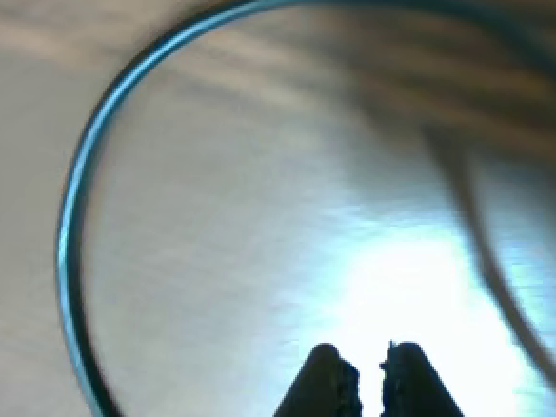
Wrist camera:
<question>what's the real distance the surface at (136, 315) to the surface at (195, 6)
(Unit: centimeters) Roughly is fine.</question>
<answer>8 centimeters.</answer>
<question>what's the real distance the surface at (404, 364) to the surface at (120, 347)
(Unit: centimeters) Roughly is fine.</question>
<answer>11 centimeters.</answer>
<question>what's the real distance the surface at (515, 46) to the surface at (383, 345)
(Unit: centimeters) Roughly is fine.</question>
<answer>7 centimeters.</answer>
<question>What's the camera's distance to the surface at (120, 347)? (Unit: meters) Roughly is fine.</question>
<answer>0.18 meters.</answer>
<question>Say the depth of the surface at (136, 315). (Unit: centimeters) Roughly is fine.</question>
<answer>17 centimeters.</answer>
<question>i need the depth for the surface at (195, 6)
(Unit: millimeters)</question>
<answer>141 millimeters.</answer>
